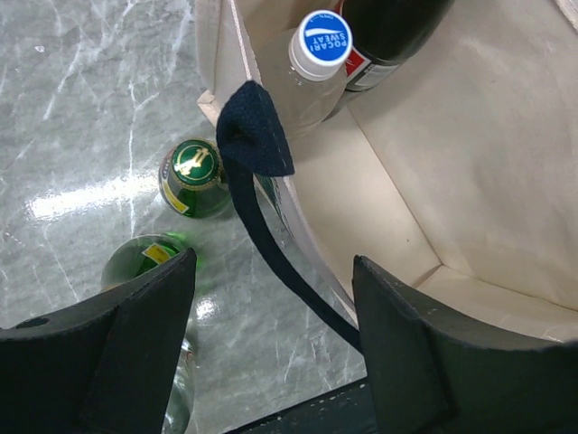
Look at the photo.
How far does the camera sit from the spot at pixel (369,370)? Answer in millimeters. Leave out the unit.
116
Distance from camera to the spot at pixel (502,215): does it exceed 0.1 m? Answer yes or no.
yes
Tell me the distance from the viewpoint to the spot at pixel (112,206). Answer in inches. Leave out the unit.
13.9
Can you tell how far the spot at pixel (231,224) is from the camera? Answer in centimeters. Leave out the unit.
38.1
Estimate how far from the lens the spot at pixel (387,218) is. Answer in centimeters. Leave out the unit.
41.9
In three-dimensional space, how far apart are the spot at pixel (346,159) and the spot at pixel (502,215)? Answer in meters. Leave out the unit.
0.168
